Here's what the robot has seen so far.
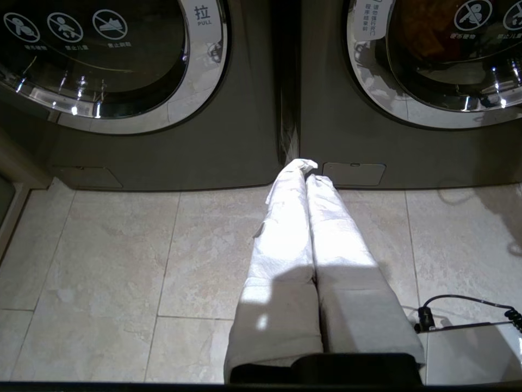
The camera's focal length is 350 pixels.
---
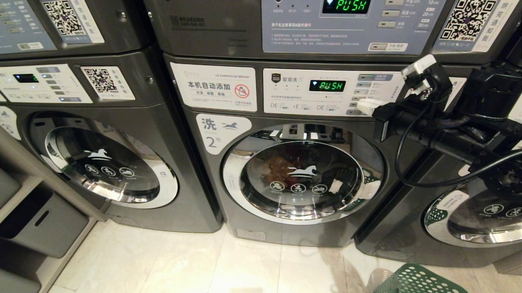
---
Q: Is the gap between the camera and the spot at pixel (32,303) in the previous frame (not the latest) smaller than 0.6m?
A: No.
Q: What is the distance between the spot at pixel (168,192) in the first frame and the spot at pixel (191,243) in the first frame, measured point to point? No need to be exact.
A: 0.19m.
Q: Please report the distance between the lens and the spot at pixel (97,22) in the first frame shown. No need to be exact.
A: 0.60m.
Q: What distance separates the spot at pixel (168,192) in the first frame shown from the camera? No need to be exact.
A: 1.12m.
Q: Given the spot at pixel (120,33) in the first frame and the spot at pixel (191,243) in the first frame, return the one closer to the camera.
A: The spot at pixel (120,33) in the first frame.
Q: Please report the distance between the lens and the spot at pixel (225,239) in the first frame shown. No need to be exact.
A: 1.03m.
